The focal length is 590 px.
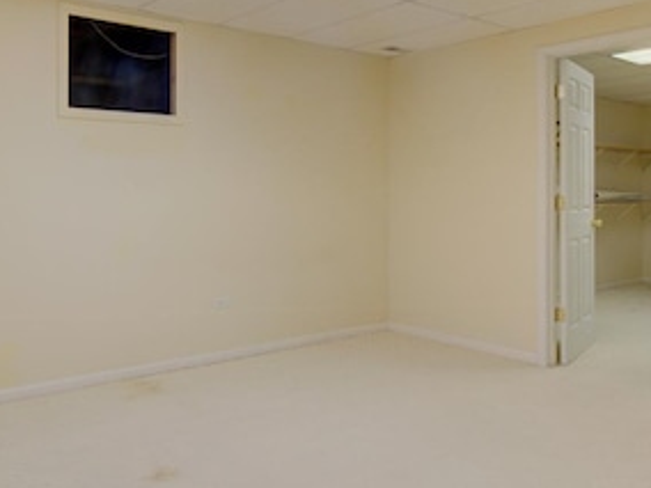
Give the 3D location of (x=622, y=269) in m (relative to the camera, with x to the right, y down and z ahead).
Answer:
(3.66, 0.25, 8.57)

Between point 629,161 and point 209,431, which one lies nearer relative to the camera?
point 209,431

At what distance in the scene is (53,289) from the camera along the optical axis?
3.39 m

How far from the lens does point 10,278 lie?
10.5ft

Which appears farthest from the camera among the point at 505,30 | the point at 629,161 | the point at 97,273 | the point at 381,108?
the point at 629,161

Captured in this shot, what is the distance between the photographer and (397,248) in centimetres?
541

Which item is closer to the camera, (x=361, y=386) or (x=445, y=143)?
(x=361, y=386)

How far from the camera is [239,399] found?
3573 mm

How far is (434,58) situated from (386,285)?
1.98 meters

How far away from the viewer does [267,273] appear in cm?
458

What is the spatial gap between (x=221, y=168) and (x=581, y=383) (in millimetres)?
2727

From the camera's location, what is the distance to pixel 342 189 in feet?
16.6

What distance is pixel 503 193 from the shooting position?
4707 millimetres

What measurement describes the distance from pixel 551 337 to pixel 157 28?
348 cm

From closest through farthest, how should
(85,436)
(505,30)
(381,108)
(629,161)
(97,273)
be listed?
(85,436), (97,273), (505,30), (381,108), (629,161)

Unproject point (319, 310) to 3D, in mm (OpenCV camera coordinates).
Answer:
(-95, 515, 4981)

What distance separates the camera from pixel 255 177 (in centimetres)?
442

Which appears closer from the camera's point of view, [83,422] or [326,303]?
[83,422]

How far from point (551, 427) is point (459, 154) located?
7.20 ft

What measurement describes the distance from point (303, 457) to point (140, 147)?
2.11 metres

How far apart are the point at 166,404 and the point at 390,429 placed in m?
1.24

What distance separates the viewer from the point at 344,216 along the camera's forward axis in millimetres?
5111

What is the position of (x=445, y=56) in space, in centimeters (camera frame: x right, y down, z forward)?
(93, -154, 494)
